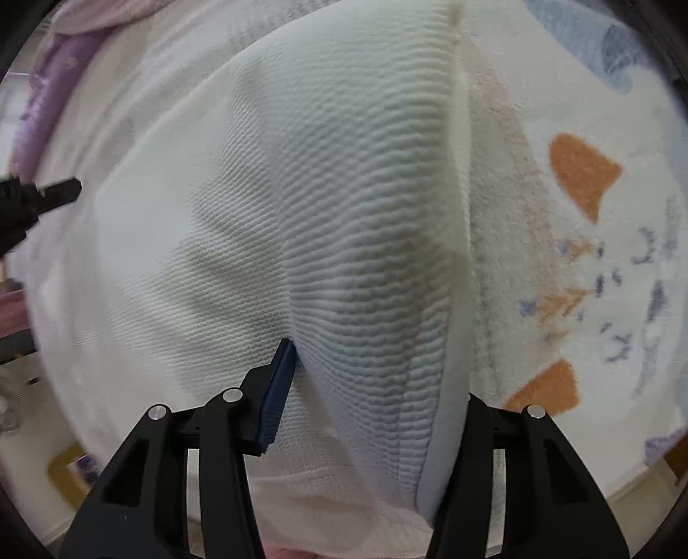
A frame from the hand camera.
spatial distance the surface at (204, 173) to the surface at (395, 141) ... 0.127 metres.
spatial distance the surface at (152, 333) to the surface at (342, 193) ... 0.172 metres.
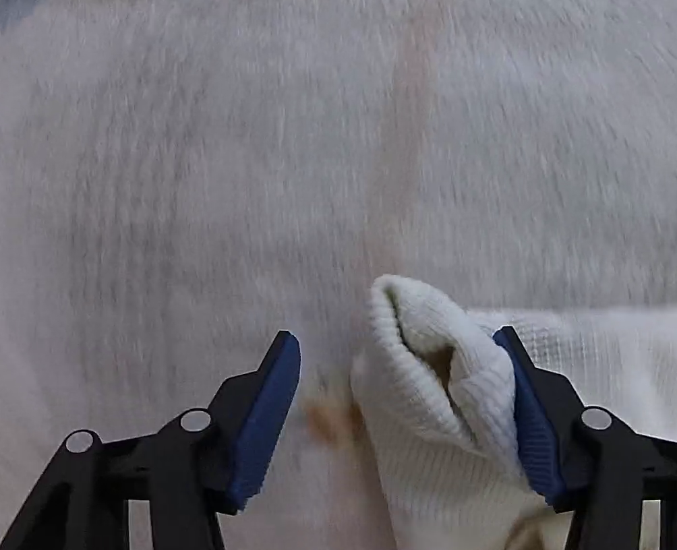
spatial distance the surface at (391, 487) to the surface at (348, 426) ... 0.026 metres.
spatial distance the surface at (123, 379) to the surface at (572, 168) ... 0.173 metres.
